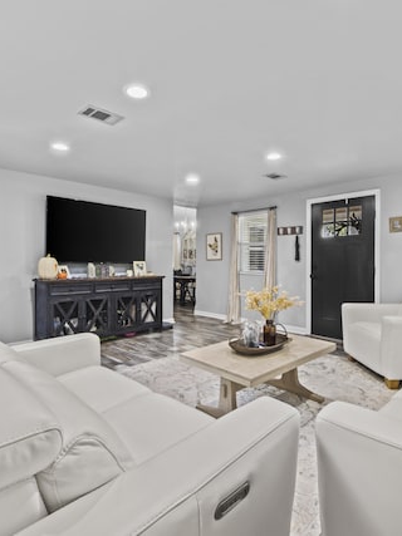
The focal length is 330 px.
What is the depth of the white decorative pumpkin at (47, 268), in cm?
432.4
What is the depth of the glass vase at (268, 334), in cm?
258.8
